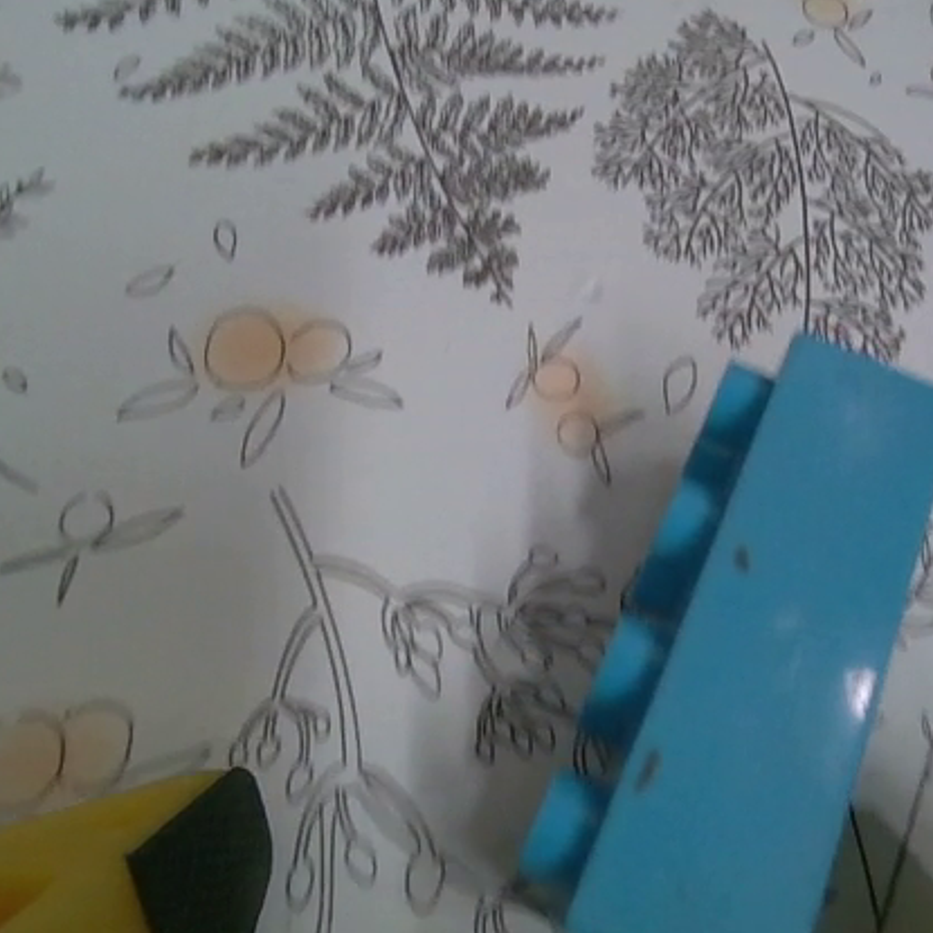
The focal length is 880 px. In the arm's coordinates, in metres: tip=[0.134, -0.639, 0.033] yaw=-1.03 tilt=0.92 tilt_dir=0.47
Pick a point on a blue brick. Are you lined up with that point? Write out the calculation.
Blue brick: pixel (772, 668)
Where the gripper would land if lowered straight down: (615, 809)
Error right in the picture: about 0.012 m
Error up in the picture: about 0.009 m
Picture right, in the arm's axes = (cos(yaw), sin(yaw)) = (cos(-1.03), sin(-1.03)) = (0.515, -0.857)
Picture up, in the arm's axes = (-sin(yaw), cos(yaw)) = (0.857, 0.515)
Move = error right * picture right + error up * picture up = 0.012 * (0.515, -0.857) + 0.009 * (0.857, 0.515) = (0.014, -0.006) m
Target = tip + move = (0.134, -0.639) + (0.014, -0.006) = (0.148, -0.645) m
Distance to move = sqrt(0.014^2 + (-0.006)^2) = 0.015 m
Lined up (within 0.02 m)? 0.015 < 0.02, so yes
